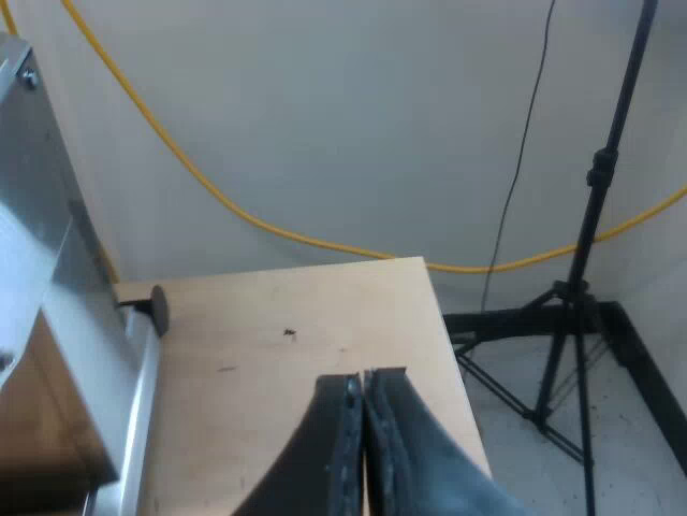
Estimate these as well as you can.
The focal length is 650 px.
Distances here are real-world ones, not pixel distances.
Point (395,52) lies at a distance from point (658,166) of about 23.2 inches.
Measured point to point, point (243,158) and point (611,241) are 32.9 inches apart.
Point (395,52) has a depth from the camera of 40.3 inches.
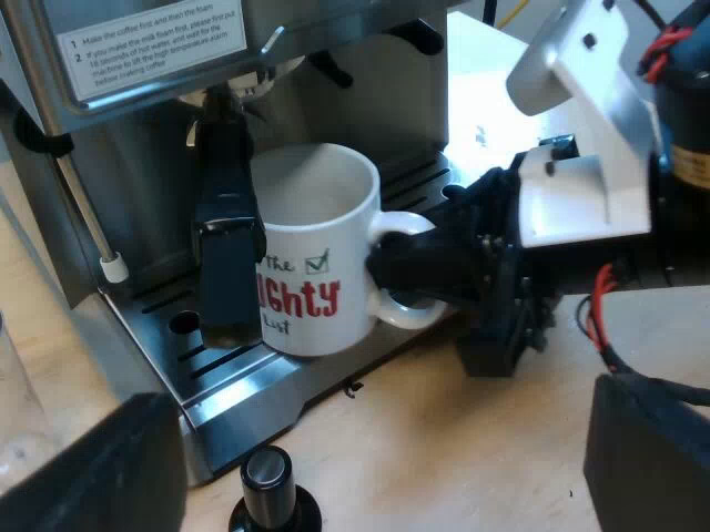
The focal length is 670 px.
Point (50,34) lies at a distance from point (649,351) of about 16.1 inches.
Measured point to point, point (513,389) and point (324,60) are 9.4 inches apart.
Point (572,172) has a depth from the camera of 11.1 inches.
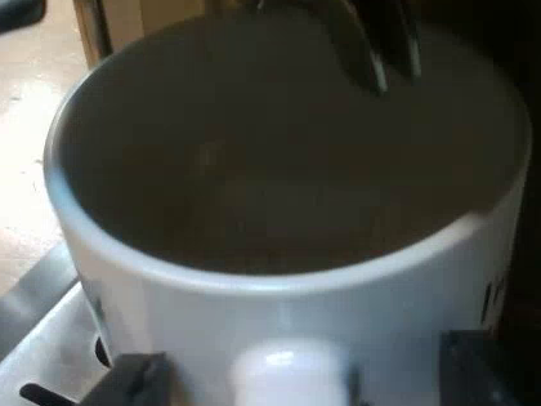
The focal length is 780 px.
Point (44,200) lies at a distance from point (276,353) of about 10.2 inches.
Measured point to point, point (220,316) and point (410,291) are 1.1 inches apart.
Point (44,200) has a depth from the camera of 13.8 inches.
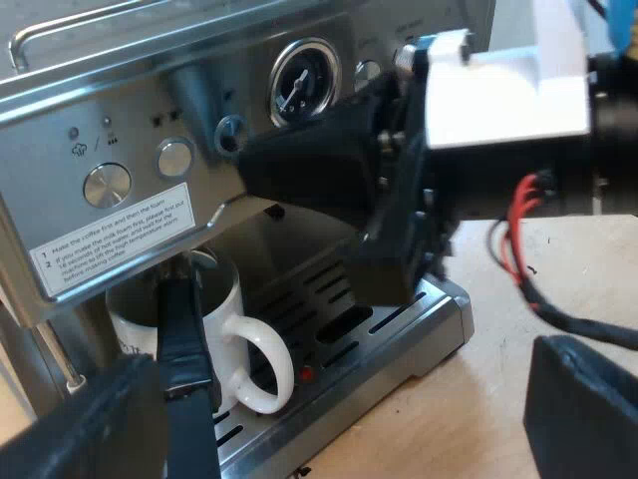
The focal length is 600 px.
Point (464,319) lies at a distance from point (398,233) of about 13.3 inches.
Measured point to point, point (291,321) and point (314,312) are 0.8 inches apart.
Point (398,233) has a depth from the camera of 7.2 inches.
